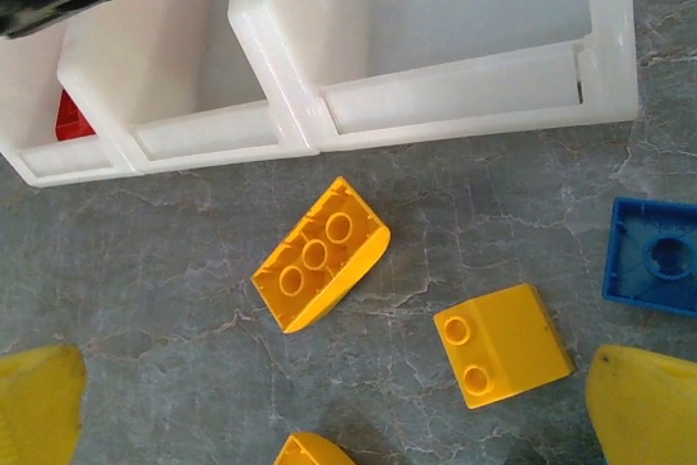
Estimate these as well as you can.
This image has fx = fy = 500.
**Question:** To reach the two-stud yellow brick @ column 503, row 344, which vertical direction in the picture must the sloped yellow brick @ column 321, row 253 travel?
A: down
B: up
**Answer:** A

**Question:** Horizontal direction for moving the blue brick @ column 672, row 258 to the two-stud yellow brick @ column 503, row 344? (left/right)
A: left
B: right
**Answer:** A

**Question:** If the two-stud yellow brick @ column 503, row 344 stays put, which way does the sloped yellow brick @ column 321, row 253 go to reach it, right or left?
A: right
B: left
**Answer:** A

